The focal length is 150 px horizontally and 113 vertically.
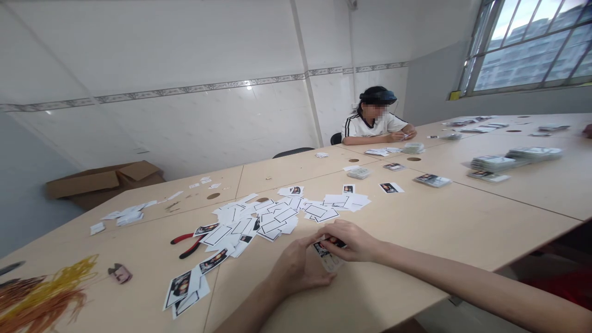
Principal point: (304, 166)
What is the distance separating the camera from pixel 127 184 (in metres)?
1.620

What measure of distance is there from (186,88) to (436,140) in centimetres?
233.1

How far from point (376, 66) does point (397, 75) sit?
0.352 metres

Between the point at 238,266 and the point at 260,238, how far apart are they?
7.8 cm

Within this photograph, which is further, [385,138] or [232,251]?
[385,138]

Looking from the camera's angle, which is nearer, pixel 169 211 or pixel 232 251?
pixel 232 251

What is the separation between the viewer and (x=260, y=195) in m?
0.589

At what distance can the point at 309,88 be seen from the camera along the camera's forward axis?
6.032 ft

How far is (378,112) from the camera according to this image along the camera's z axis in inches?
41.58

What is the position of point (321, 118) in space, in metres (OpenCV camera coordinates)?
(0.234, -0.905, 2.067)

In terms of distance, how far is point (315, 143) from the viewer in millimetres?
2267

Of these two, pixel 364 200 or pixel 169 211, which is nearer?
pixel 364 200

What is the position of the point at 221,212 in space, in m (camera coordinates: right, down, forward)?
(-0.289, 0.212, 0.501)

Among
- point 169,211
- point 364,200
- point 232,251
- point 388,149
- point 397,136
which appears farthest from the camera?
point 397,136

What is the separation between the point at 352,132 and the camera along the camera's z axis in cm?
113.0

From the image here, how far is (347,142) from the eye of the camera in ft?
3.578

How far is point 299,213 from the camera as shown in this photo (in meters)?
0.436

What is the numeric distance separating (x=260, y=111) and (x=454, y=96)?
242.2 cm

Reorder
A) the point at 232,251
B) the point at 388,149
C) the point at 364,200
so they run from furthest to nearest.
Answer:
the point at 388,149 > the point at 364,200 > the point at 232,251

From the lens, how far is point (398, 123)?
1211mm

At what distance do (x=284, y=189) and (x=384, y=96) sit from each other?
3.286 ft

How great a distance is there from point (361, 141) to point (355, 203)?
0.773 meters

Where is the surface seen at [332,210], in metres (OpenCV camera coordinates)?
(0.078, 0.169, 0.424)
